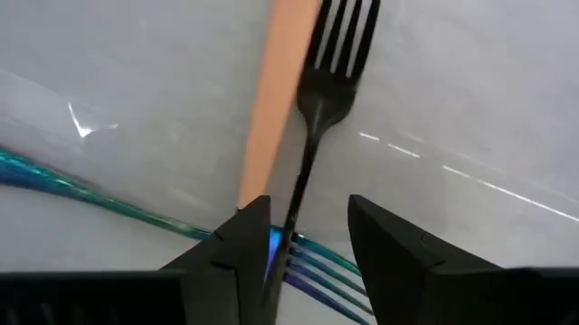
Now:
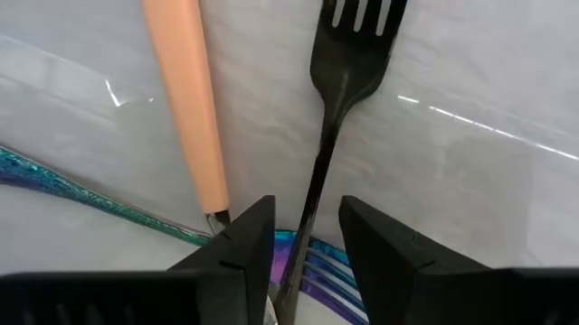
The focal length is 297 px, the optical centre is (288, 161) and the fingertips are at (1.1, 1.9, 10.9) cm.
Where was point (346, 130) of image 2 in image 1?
[322, 146]
